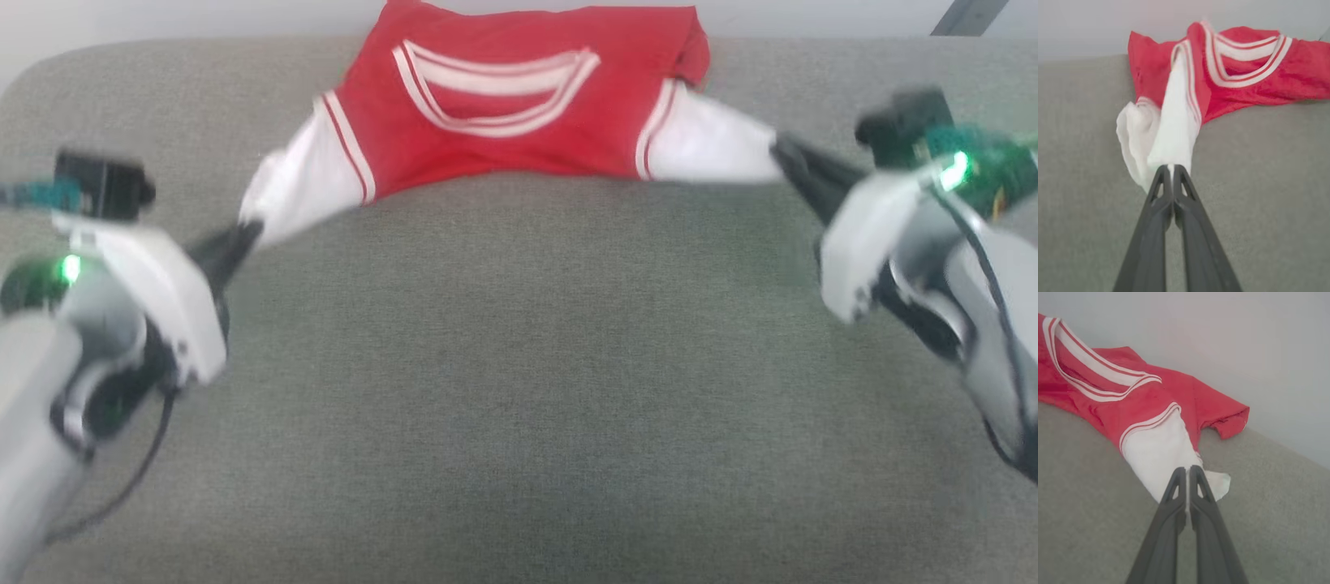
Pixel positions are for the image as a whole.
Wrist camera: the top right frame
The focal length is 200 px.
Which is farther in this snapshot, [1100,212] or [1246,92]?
[1246,92]

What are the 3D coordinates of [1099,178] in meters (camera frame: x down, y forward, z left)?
(0.036, 0.221, 0.096)

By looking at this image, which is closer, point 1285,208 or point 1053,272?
point 1053,272

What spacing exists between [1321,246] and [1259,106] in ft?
0.659

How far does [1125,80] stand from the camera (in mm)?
304

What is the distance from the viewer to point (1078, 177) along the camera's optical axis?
0.715 feet

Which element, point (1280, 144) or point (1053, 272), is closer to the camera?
point (1053, 272)

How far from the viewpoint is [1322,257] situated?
0.230 m

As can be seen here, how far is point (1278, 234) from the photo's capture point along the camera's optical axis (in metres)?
0.229

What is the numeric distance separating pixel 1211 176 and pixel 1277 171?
9.0 centimetres

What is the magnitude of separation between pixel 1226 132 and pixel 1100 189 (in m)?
0.178

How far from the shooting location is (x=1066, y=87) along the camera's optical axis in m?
0.281

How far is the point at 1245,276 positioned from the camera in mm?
203

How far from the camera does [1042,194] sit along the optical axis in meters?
0.203

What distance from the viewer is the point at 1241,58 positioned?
26.7 centimetres

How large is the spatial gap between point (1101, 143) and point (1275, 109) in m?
0.266

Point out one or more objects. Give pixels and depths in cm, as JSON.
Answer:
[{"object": "shirt", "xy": [1259, 76], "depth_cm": 28.8}]

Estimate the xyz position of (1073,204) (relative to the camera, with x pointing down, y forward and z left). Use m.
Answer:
(0.062, 0.203, 0.116)
